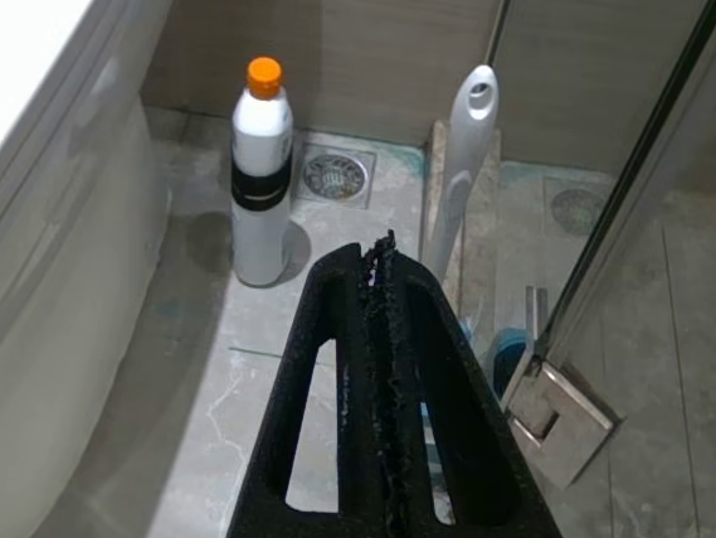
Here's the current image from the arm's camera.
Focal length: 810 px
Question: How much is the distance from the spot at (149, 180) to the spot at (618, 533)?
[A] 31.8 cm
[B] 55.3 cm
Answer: B

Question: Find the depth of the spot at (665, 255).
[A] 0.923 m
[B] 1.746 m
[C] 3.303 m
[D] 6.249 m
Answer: A

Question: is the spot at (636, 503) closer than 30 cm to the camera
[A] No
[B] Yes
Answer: A

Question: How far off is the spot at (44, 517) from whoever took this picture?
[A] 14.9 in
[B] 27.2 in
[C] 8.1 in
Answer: B

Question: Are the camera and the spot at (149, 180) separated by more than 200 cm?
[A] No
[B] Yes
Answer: A

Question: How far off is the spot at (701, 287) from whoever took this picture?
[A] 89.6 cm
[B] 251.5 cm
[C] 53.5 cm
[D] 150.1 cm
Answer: A

